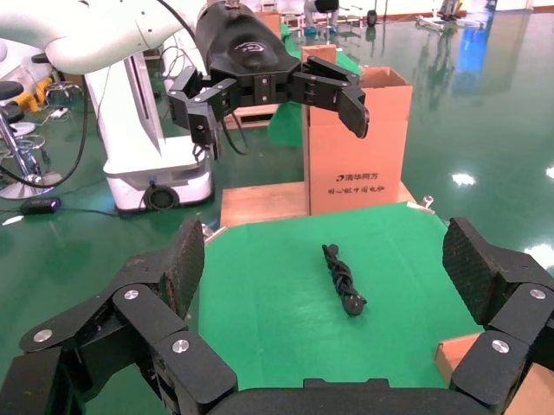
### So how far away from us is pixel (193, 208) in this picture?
252 cm

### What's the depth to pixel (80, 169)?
315 cm

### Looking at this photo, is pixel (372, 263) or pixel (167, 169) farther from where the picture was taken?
Pixel (167, 169)

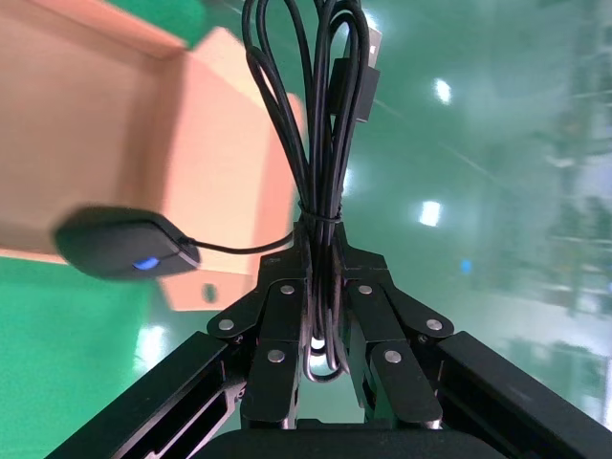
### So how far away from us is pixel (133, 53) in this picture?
44 cm

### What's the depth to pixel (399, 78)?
83 cm

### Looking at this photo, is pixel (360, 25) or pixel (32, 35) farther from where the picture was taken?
Pixel (32, 35)

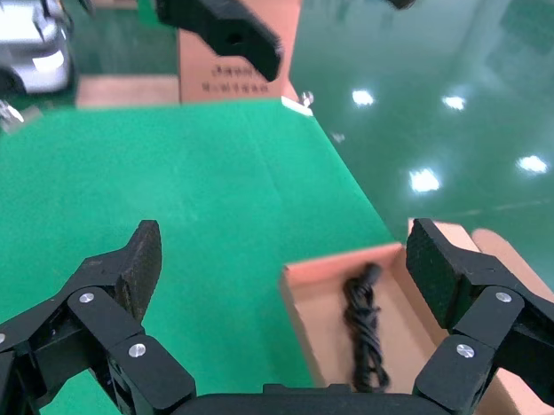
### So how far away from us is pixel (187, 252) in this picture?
55 cm

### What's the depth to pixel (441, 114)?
225 cm

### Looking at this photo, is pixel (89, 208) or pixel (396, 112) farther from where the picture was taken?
Pixel (396, 112)

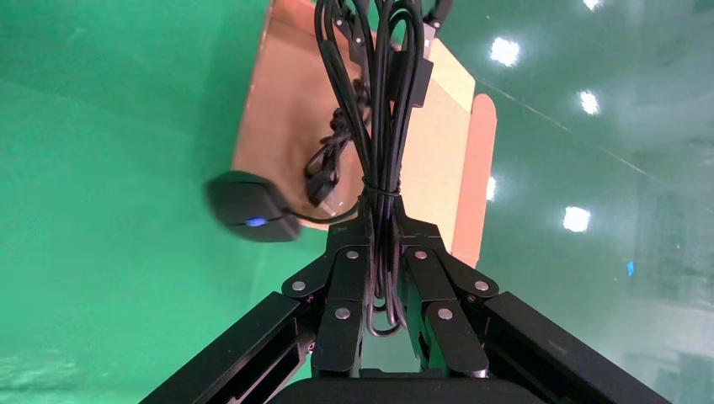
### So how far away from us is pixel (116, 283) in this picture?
35 cm

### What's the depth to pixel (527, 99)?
67 cm

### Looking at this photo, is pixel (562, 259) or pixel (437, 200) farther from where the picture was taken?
Pixel (562, 259)

